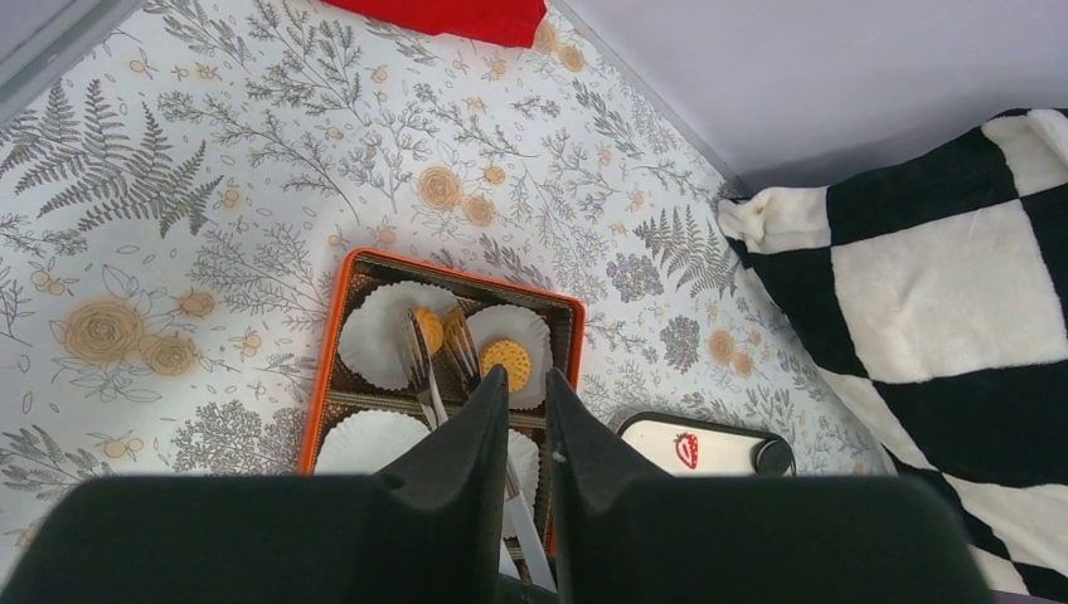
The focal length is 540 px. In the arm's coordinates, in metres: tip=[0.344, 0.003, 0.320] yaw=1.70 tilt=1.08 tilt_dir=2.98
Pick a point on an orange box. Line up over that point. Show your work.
Orange box: at (343, 395)
Spot straight below the gripper: (347, 377)
Error right in the image ≈ -0.006 m
Error up in the image ≈ -0.013 m
Image right, in the arm's axes = (cos(yaw), sin(yaw)) = (cos(1.70), sin(1.70)) = (-0.129, 0.992)
Image up, in the arm's axes = (-sin(yaw), cos(yaw)) = (-0.992, -0.129)
Move = error right * image right + error up * image up = -0.006 * (-0.129, 0.992) + (-0.013) * (-0.992, -0.129) = (0.014, -0.004) m
Target = tip + move = (0.344, 0.003) + (0.014, -0.004) = (0.358, -0.001) m
Distance to move = sqrt(0.014^2 + (-0.004)^2) = 0.015 m
Already lined up (within 0.02 m)? 0.015 < 0.02, so yes
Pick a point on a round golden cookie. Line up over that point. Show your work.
Round golden cookie: at (501, 351)
Spot straight below the gripper: (347, 377)
Error right in the image ≈ 0.126 m
Error up in the image ≈ 0.022 m
Image right, in the arm's axes = (cos(yaw), sin(yaw)) = (cos(1.70), sin(1.70)) = (-0.129, 0.992)
Image up, in the arm's axes = (-sin(yaw), cos(yaw)) = (-0.992, -0.129)
Move = error right * image right + error up * image up = 0.126 * (-0.129, 0.992) + 0.022 * (-0.992, -0.129) = (-0.038, 0.122) m
Target = tip + move = (0.344, 0.003) + (-0.038, 0.122) = (0.306, 0.125) m
Distance to move = sqrt((-0.038)^2 + 0.122^2) = 0.128 m
Already lined up (within 0.02 m)? 0.128 >= 0.02, so no
